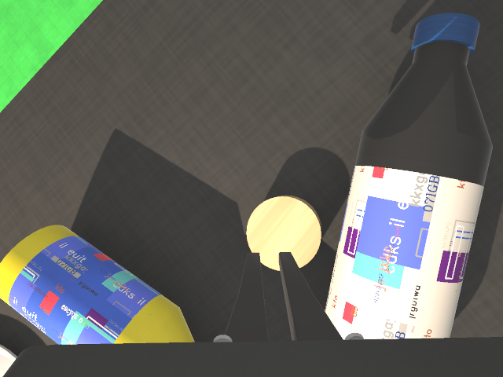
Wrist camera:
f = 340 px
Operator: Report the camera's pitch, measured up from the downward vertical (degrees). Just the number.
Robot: 12
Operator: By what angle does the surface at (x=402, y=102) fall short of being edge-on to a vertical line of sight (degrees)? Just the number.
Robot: 42
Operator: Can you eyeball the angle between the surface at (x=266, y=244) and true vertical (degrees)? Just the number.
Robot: 90
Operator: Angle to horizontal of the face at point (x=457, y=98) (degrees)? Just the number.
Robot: 30
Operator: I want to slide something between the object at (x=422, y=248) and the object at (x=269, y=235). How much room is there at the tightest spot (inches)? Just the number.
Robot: 0.4
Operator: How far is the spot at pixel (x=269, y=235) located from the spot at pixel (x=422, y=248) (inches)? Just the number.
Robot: 3.5
